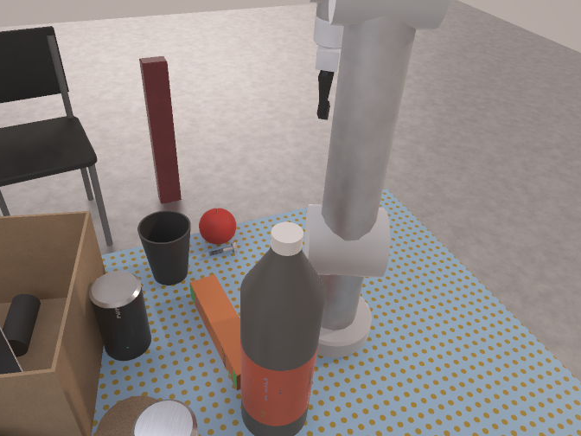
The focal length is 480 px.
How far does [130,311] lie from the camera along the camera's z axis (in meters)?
0.63

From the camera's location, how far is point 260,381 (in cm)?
53.1

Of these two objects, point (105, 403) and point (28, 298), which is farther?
point (28, 298)

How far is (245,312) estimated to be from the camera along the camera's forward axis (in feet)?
1.59

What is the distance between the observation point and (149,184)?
2.56 meters

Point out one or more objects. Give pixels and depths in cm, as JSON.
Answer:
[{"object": "cup", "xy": [166, 254], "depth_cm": 74.6}, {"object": "bottle", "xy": [279, 335], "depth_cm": 47.4}]

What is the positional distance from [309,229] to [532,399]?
39.9cm

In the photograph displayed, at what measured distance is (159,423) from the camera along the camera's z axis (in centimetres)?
49.3

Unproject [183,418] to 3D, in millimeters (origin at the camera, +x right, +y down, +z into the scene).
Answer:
(-111, 207, 499)

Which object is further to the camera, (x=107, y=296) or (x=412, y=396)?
(x=412, y=396)

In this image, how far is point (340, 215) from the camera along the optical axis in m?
0.58

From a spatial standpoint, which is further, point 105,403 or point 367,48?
point 105,403

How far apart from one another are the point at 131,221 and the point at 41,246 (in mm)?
1682

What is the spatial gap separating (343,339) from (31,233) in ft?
1.53

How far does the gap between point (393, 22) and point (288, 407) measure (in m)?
0.43

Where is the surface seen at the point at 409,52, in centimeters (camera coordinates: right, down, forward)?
(11.7, -16.3, 47.9)

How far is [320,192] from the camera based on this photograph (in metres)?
2.60

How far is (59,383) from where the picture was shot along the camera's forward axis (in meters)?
0.49
